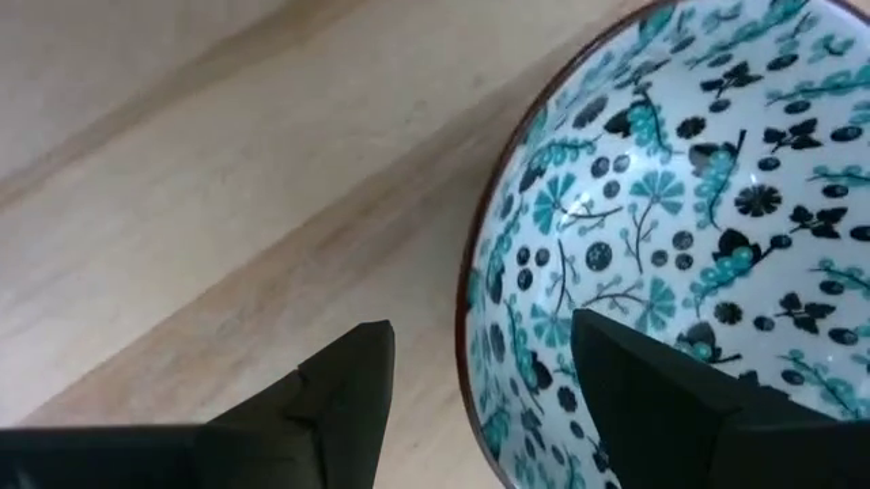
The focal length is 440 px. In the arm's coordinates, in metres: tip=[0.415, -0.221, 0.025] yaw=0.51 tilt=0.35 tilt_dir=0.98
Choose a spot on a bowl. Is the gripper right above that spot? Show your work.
Bowl: pixel (674, 216)
Where the gripper would land: (442, 292)
Error right in the picture ~ 0.059 m
Error up in the picture ~ 0.024 m
Picture right, in the arm's axes = (cos(yaw), sin(yaw)) = (cos(0.51), sin(0.51)) = (0.873, 0.488)
Picture up, in the arm's axes = (-sin(yaw), cos(yaw)) = (-0.488, 0.873)
Move = error right * picture right + error up * picture up = 0.059 * (0.873, 0.488) + 0.024 * (-0.488, 0.873) = (0.040, 0.050) m
New position = tip + move = (0.415, -0.221) + (0.040, 0.050) = (0.455, -0.171) m
Length of the move = sqrt(0.040**2 + 0.050**2) = 0.064 m
Lined up (within 0.02 m)? 0.064 >= 0.02, so no
